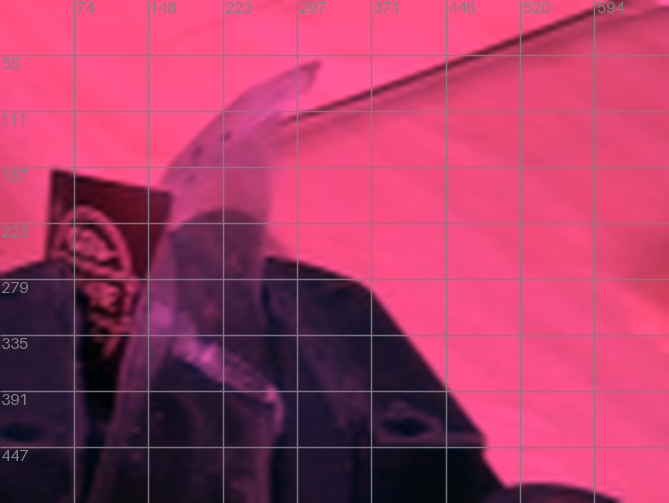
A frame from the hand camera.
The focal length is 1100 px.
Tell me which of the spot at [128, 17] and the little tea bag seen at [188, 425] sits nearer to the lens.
little tea bag seen at [188, 425]
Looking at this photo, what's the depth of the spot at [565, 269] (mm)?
379
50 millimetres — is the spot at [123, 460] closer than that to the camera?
no
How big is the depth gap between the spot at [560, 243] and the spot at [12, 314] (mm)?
299
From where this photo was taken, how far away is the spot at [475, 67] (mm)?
460
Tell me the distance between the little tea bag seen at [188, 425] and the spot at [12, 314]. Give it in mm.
18
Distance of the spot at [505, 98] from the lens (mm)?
446
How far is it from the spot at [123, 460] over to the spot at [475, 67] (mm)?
386
